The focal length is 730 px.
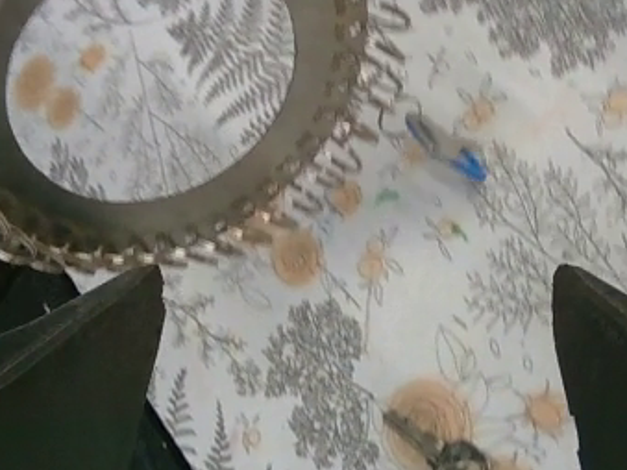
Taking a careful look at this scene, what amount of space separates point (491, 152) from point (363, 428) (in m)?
0.14

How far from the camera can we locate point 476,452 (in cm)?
30.7

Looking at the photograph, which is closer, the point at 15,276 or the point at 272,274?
the point at 272,274

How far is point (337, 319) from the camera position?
1.160 ft

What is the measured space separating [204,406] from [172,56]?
8.16 inches

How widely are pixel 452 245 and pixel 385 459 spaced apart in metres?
0.10

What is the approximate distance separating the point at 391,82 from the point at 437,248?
0.293 ft

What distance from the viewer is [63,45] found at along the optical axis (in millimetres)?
498

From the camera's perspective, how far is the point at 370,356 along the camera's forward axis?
34.1 centimetres

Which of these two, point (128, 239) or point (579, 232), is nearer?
point (128, 239)

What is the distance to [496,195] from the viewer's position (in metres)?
0.32

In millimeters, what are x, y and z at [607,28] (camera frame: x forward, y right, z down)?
(309, 130, -91)

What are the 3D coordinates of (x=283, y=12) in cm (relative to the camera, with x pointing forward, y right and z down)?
(40.4, -1.6, -12.6)

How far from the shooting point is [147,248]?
22.7 cm

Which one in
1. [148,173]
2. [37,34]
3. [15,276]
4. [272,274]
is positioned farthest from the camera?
[37,34]

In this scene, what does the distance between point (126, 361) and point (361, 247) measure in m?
0.23

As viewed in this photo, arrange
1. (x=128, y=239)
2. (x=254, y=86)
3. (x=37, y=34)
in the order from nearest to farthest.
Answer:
(x=128, y=239), (x=254, y=86), (x=37, y=34)

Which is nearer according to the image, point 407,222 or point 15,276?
point 407,222

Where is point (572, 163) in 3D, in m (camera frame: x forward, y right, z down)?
(0.307, 0.112, -0.031)

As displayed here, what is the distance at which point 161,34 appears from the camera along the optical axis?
451 millimetres

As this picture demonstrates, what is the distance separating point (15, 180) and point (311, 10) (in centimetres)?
9.5

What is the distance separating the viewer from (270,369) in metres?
0.37

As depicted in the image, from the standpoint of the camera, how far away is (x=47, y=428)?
100 millimetres
